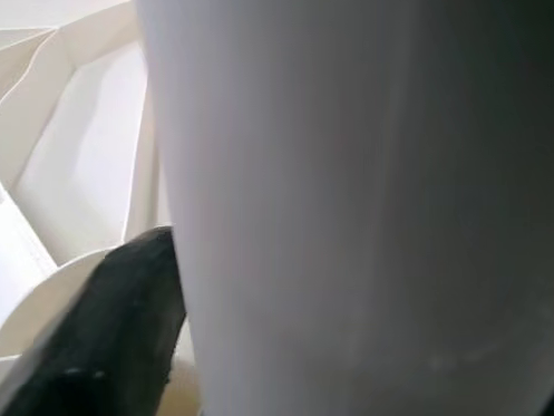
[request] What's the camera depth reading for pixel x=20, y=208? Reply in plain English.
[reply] In this image, the depth of pixel x=20, y=208 is roughly 181 mm.
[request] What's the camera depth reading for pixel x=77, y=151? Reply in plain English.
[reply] In this image, the depth of pixel x=77, y=151 is roughly 219 mm.
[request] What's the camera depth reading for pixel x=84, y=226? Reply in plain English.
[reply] In this image, the depth of pixel x=84, y=226 is roughly 176 mm.
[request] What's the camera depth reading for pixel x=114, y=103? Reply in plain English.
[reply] In this image, the depth of pixel x=114, y=103 is roughly 260 mm.
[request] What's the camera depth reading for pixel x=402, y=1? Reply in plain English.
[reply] In this image, the depth of pixel x=402, y=1 is roughly 38 mm.
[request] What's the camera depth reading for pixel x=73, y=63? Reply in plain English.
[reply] In this image, the depth of pixel x=73, y=63 is roughly 290 mm.
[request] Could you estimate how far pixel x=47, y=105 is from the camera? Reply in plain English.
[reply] The z-distance from the camera to pixel x=47, y=105 is 248 mm.
